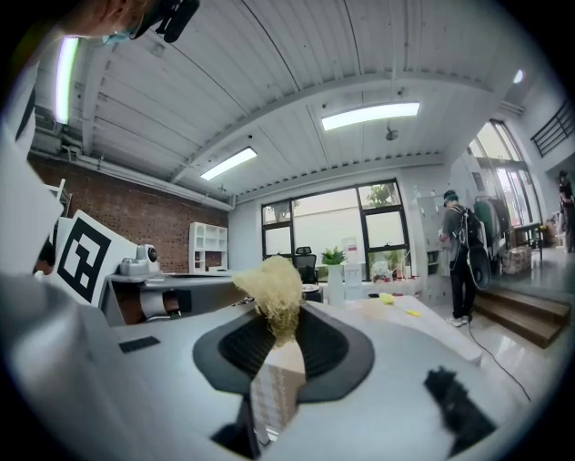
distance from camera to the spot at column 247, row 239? 373.3 centimeters
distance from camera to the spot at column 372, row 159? 250.4 centimeters
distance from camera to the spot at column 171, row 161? 209.1 centimeters
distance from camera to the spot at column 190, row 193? 274.6 centimeters
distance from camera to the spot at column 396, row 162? 229.1 centimeters
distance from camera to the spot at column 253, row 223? 373.0 centimeters
